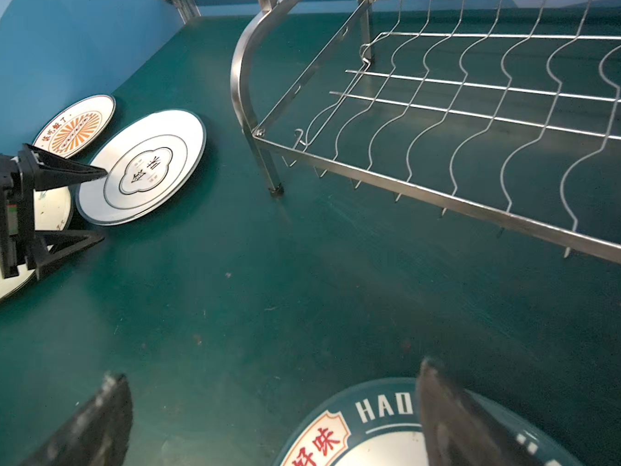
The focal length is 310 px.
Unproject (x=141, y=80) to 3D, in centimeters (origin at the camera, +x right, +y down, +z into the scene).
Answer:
(-35.4, -29.7, 58.7)

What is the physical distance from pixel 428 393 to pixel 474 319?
178 millimetres

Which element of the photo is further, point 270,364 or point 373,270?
point 373,270

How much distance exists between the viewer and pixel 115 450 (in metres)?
0.078

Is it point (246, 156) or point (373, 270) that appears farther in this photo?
point (246, 156)

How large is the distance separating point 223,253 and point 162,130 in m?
0.258

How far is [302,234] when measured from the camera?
12.43 inches

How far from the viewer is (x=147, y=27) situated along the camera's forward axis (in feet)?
2.058

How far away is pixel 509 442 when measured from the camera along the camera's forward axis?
0.077 meters

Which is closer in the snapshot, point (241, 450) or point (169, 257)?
point (241, 450)

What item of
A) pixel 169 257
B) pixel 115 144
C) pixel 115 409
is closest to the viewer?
pixel 115 409

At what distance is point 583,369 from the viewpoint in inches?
8.87

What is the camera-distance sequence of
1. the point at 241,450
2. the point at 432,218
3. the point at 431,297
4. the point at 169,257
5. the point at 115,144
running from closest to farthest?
the point at 241,450 < the point at 431,297 < the point at 432,218 < the point at 169,257 < the point at 115,144

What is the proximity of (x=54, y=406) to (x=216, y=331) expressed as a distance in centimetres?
17.1

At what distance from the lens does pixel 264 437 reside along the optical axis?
23.2cm

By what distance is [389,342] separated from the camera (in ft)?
0.825

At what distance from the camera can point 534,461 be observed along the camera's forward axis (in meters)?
0.075

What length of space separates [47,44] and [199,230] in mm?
501

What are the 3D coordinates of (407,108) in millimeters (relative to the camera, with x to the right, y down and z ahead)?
(105, -131, 361)

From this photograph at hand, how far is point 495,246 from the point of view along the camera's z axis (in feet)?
0.903

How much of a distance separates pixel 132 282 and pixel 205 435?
0.569 feet

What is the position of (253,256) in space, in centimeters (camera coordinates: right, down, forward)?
(-6.0, 2.1, 31.3)

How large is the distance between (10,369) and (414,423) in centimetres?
39.6
